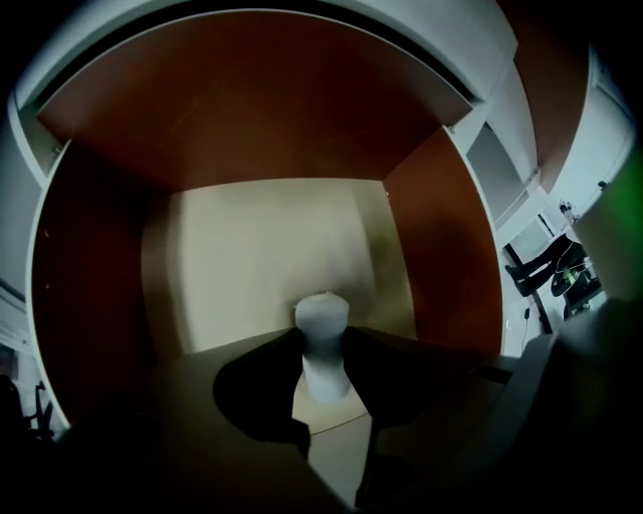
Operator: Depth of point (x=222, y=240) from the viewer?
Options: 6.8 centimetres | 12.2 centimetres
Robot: 12.2 centimetres
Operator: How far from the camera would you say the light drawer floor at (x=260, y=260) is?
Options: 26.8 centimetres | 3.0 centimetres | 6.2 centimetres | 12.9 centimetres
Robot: 12.9 centimetres
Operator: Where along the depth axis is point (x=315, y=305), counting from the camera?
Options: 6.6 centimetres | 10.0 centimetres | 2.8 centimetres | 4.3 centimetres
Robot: 10.0 centimetres
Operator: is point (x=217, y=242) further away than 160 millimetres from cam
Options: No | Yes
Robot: No
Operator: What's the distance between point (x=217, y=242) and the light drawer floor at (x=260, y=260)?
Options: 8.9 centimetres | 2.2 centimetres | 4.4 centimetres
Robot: 4.4 centimetres
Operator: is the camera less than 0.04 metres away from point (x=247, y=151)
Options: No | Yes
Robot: No
